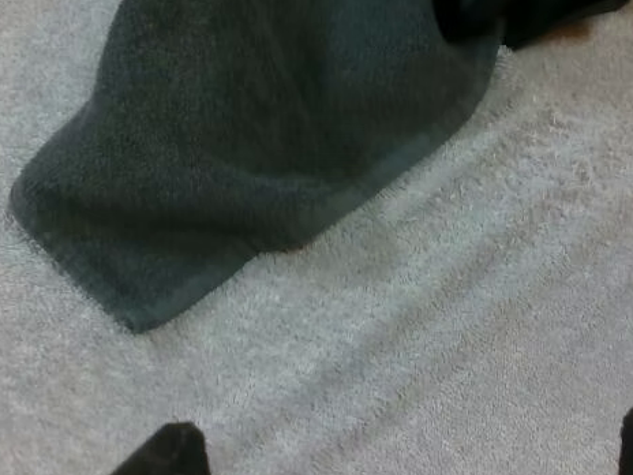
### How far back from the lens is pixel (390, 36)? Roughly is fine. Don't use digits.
forty-one centimetres

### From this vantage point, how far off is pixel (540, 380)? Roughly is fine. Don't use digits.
thirty-eight centimetres

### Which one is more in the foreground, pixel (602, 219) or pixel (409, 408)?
pixel (409, 408)

